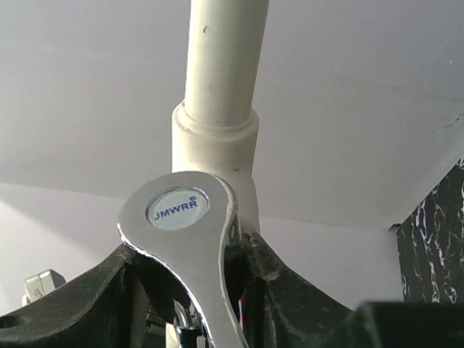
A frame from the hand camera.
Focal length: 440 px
the faucet at (191, 247) distance from fingertips = 4.3 centimetres
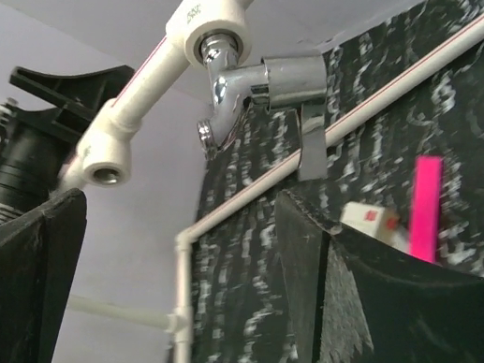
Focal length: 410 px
the faucet at (268, 82) distance from fingertips = 7.6 centimetres
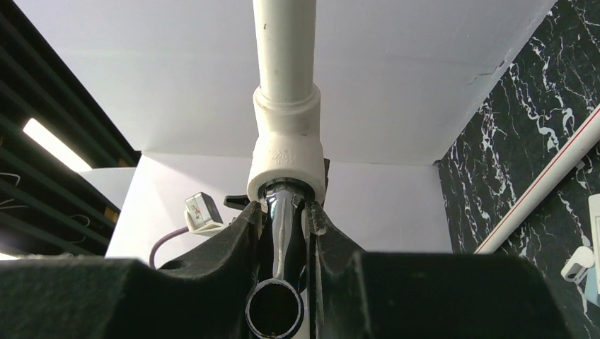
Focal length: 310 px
the white tee socket at (286, 151) distance from fingertips = 2.9 centimetres
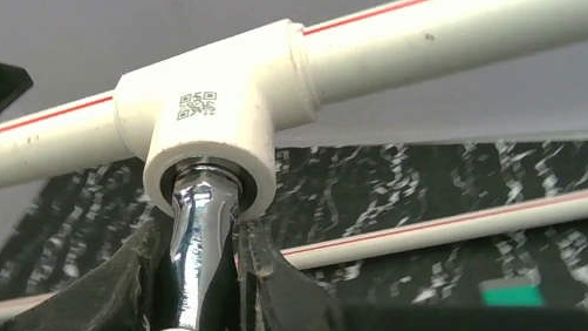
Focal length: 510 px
the white pipe tee socket at (210, 126) distance from fingertips = 3.2 centimetres
